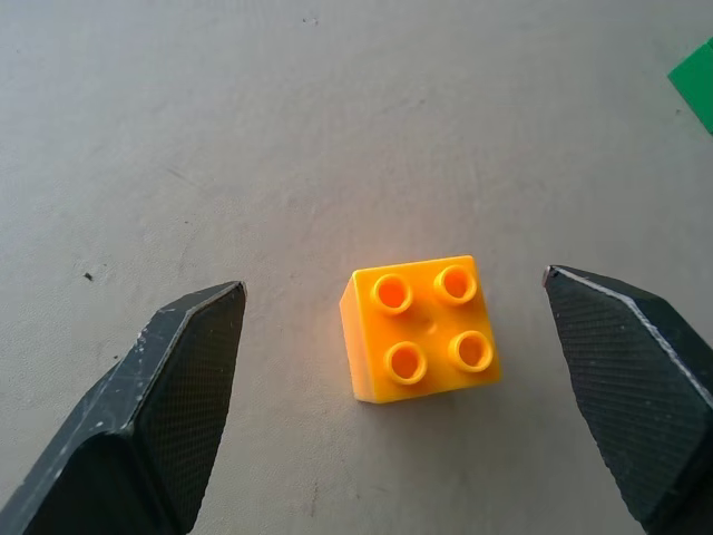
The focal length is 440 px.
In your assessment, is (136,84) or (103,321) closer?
(103,321)

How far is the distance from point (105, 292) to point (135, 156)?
4.3 cm

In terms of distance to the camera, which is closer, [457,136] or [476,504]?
[476,504]

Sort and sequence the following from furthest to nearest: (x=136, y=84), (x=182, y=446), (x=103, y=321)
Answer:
(x=136, y=84)
(x=103, y=321)
(x=182, y=446)

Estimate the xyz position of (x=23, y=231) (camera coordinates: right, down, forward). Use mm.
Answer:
(-94, -11, 123)

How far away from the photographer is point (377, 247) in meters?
0.14

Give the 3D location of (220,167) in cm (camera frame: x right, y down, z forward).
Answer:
(-4.2, -3.2, 13.8)

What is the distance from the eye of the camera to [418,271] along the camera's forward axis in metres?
0.11

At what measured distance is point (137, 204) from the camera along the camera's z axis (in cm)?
13.0

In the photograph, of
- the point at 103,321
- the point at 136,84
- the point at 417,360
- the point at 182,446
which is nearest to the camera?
the point at 182,446

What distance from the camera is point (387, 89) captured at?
0.511 feet

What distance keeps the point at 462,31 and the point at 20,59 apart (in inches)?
5.99

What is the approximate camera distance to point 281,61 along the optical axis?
0.15 meters

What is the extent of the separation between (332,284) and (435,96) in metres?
0.08

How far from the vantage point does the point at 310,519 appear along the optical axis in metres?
0.11

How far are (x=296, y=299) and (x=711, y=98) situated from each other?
0.591ft

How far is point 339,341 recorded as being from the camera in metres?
0.13

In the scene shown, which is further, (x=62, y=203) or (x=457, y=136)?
(x=457, y=136)

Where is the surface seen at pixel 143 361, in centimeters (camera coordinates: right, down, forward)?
(-3.1, 1.4, 6.4)

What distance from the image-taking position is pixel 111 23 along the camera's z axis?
146mm

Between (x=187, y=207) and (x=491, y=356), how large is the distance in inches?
3.76

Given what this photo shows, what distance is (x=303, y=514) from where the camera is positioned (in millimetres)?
111

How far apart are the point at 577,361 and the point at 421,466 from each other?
0.172 feet
